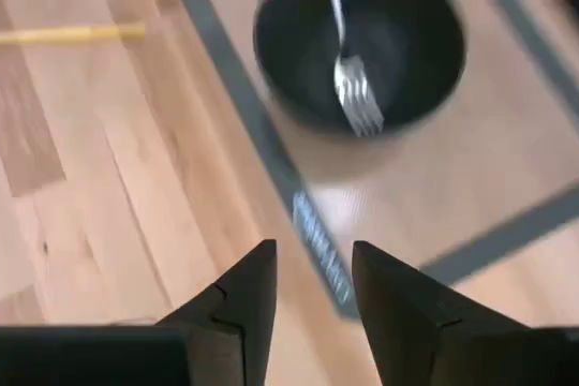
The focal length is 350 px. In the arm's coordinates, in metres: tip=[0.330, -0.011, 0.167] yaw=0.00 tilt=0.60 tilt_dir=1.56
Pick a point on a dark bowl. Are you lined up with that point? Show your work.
Dark bowl: pixel (404, 32)
Where the gripper would land if lowered straight down: (294, 269)
Error right in the image ≈ 0.087 m
Error up in the image ≈ 0.181 m
Image right, in the arm's axes = (cos(yaw), sin(yaw)) = (cos(0.00), sin(0.00)) = (1.000, 0.000)
Image up, in the arm's axes = (-sin(yaw), cos(yaw)) = (0.000, 1.000)
Move = error right × image right + error up × image up = 0.087 × (1.000, 0.000) + 0.181 × (0.000, 1.000) = (0.087, 0.181) m
Goal = tip + move = (0.330, -0.011) + (0.087, 0.181) = (0.417, 0.170) m
Length of the move = √(0.087² + 0.181²) = 0.201 m
Lined up (within 0.02 m)? 0.201 ≥ 0.02, so no
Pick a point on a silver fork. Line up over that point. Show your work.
Silver fork: pixel (361, 112)
Where the gripper would land if lowered straight down: (294, 269)
Error right in the image ≈ 0.057 m
Error up in the image ≈ 0.129 m
Image right, in the arm's axes = (cos(yaw), sin(yaw)) = (cos(0.00), sin(0.00)) = (1.000, 0.000)
Image up, in the arm's axes = (-sin(yaw), cos(yaw)) = (0.000, 1.000)
Move = error right × image right + error up × image up = 0.057 × (1.000, 0.000) + 0.129 × (0.000, 1.000) = (0.057, 0.129) m
Goal = tip + move = (0.330, -0.011) + (0.057, 0.129) = (0.387, 0.118) m
Length of the move = √(0.057² + 0.129²) = 0.141 m
Lined up before the move (within 0.02 m)? 0.141 ≥ 0.02, so no
